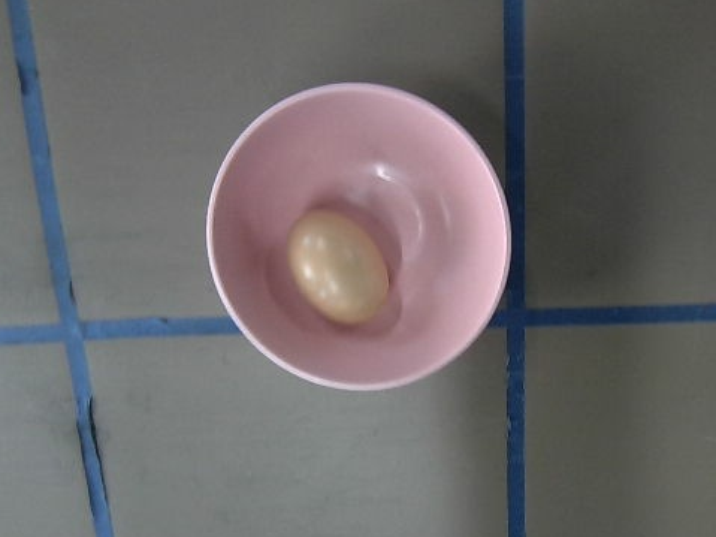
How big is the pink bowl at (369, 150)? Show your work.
Actual size: about 13.4 cm
Opposite edges: (358, 84), (358, 388)
Size in the image = 388 - 84 = 304 px
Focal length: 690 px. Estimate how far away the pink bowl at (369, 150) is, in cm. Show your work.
Distance from the camera = focal length * actual size / size in the image = 690 * 13.4 / 304 = 30.4 cm
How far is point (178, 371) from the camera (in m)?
0.377
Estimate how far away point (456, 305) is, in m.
0.333
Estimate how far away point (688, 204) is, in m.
0.354
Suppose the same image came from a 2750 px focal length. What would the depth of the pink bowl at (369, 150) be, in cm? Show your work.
Distance from the camera = focal length * actual size / size in the image = 2750 * 13.4 / 304 = 121.2 cm
